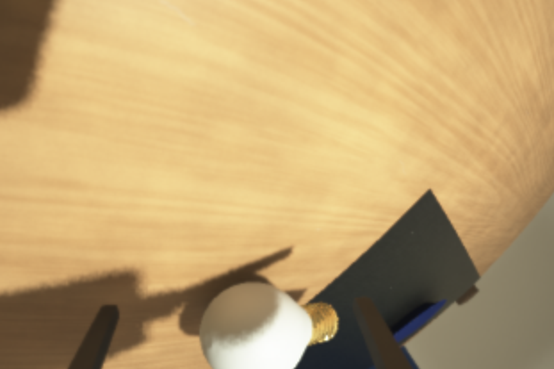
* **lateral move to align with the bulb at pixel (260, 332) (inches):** right by 0.5
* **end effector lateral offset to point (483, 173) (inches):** right by 8.4
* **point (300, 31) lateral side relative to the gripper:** right
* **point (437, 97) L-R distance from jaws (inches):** right by 4.0
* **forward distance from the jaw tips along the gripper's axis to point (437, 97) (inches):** 1.9
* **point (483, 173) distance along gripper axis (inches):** 4.7
